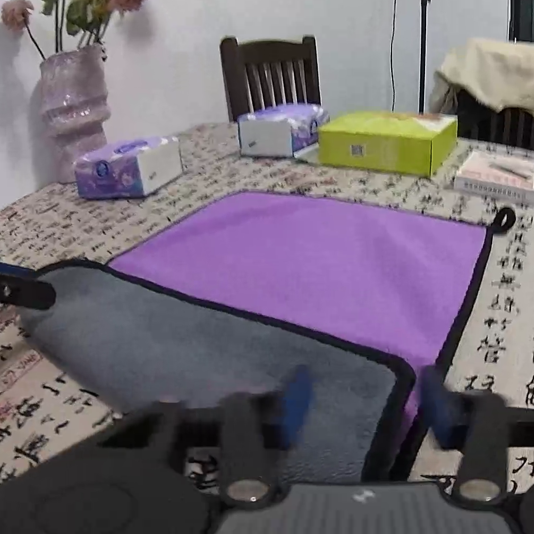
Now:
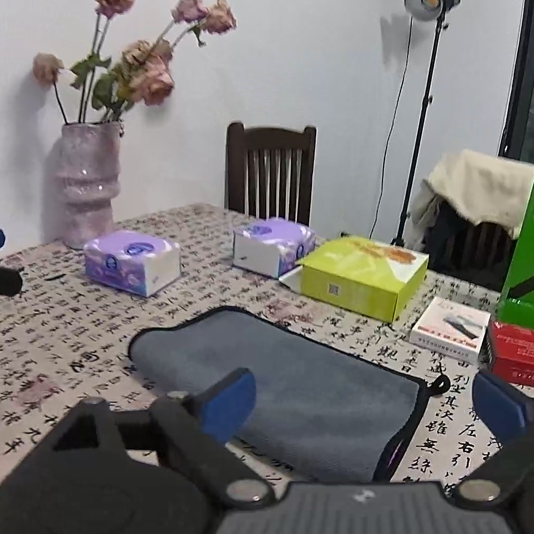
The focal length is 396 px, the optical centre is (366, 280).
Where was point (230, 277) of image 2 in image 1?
[239, 165]
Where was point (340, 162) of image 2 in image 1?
[346, 72]
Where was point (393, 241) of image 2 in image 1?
hidden
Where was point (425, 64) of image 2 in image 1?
out of view
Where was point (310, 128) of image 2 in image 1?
[309, 38]
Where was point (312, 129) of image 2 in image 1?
[311, 39]
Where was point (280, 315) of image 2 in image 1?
[299, 183]
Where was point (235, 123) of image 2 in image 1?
[228, 39]
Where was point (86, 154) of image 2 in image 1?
[67, 80]
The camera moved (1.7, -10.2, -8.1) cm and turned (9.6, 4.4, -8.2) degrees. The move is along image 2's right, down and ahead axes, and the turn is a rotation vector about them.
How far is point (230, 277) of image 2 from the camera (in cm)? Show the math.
Same point in image 1: (239, 165)
Lens distortion: too large to triangulate
Depth by eye ≈ 63.9 cm
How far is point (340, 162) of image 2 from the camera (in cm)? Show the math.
Same point in image 1: (346, 72)
Lens distortion: too large to triangulate
Depth by eye ≈ 169.0 cm
